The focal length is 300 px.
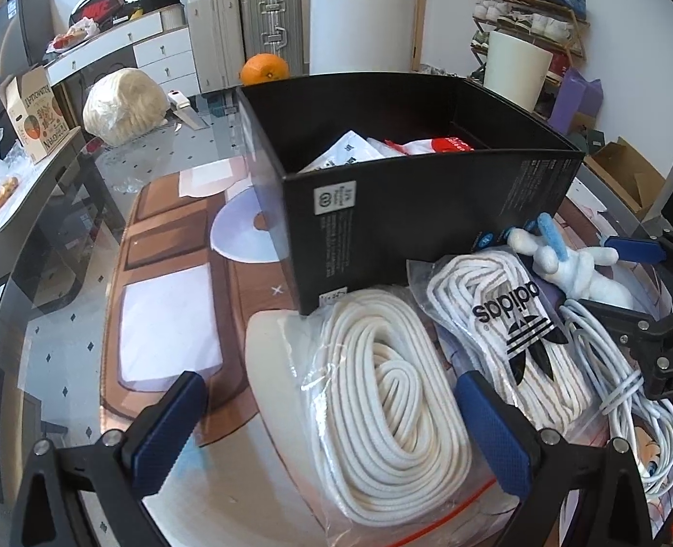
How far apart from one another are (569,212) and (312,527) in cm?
29.2

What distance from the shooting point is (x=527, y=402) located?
3.49 inches

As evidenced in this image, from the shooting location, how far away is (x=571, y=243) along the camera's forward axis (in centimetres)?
17.6

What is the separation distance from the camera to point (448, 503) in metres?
0.08

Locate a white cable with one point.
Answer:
[633,401]

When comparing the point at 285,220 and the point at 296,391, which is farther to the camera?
the point at 296,391

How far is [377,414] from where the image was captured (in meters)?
0.09

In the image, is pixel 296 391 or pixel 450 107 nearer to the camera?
pixel 296 391

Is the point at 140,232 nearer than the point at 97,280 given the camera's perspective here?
Yes

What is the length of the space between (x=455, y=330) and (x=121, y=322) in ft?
0.54

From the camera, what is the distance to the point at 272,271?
0.497 feet

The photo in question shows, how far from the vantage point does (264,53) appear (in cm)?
136.9

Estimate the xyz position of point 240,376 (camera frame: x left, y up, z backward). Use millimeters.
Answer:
(41, -43, -116)

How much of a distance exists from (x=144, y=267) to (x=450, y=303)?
0.17 metres

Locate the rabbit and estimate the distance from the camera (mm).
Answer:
[570, 265], 125 mm

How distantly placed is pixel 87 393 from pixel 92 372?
57mm

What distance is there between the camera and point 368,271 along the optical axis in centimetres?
12.2

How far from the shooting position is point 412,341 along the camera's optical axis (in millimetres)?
111

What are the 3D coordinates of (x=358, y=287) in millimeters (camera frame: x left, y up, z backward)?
(-9, -6, -128)

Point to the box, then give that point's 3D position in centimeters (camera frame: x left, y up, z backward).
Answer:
(430,217), at (-3.7, 2.2, -11.1)
